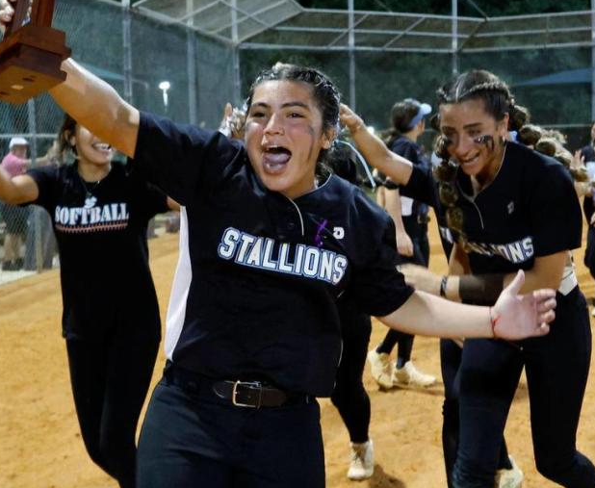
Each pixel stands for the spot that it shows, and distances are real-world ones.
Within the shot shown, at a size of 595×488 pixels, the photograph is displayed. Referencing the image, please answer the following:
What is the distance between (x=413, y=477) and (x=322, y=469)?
261cm

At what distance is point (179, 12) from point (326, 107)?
551 inches

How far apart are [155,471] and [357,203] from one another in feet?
3.26

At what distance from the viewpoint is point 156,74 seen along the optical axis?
49.1 ft

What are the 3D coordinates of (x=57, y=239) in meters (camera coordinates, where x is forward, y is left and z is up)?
(3.71, 1.11, 0.02)

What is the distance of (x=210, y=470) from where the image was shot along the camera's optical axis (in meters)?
2.26

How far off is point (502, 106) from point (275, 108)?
1.35m

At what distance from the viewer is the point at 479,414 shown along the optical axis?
3.34 m

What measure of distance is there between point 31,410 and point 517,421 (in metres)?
3.54

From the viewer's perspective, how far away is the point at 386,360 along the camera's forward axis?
660cm

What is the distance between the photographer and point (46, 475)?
491cm

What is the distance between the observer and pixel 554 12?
3157 centimetres

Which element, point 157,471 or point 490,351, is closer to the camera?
point 157,471

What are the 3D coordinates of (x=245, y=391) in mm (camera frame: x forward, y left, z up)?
(2275, 144, -407)

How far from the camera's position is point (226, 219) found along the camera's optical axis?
2337mm

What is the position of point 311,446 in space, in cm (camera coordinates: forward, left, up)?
(239, -4, -58)

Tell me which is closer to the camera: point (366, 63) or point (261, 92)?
point (261, 92)

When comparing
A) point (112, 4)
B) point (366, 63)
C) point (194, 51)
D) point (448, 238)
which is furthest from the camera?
point (366, 63)

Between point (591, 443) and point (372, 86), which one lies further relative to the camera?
point (372, 86)

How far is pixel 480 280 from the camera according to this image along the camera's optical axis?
135 inches

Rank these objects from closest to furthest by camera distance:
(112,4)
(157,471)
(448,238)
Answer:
(157,471)
(448,238)
(112,4)

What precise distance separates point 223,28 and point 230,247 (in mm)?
16745

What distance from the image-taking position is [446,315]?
2693mm
